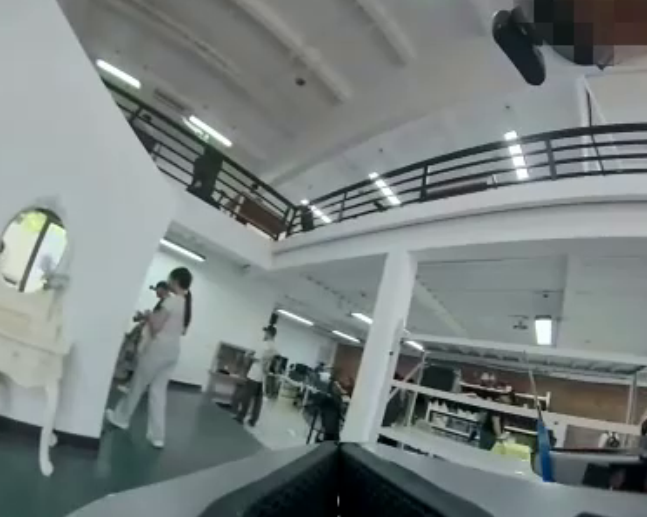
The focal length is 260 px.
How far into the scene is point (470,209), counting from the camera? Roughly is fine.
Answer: Somewhere near 207 centimeters.
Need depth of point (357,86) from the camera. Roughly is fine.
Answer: Point (357,86) sits about 504 centimeters away.
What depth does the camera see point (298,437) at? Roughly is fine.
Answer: Estimated at 382 centimeters.
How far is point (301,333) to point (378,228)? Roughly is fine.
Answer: Close to 404 centimeters.
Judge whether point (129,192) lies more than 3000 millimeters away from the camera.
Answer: no
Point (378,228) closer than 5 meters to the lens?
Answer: yes
